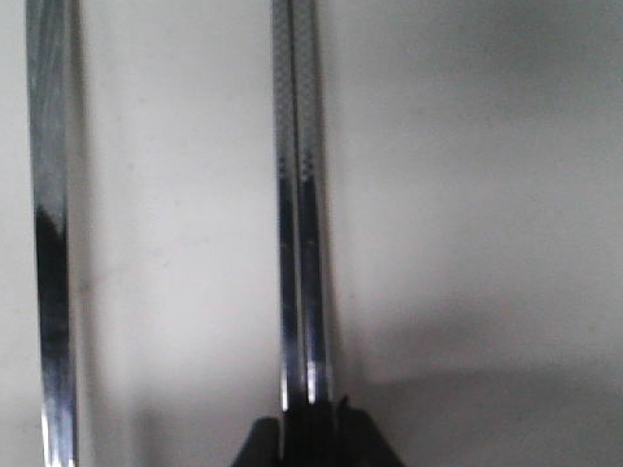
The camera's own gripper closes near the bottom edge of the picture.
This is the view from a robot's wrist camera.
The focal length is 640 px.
Input: How much more forward travel do the fingers need to be level with the fork handle at x=51, y=291, in cm?
Output: Looks like 2.5 centimetres.
Input: what's the side-to-side gap from the fingers to the fork handle at x=51, y=291
I need it in cm.
Output: It comes to 5.5 centimetres left.
